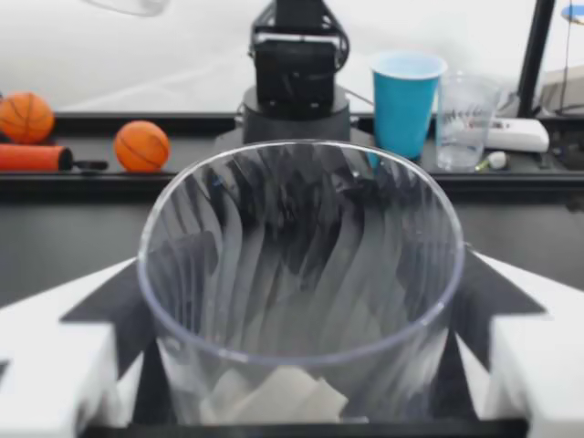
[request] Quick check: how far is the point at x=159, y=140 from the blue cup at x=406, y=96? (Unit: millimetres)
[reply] 288 mm
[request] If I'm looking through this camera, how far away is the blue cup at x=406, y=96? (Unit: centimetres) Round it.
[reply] 67 cm
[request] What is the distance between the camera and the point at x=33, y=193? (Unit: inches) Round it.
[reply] 25 in
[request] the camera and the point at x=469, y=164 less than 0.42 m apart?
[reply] No
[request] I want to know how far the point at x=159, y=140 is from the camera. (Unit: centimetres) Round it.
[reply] 66 cm
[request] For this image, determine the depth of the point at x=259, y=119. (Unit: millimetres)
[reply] 612 mm
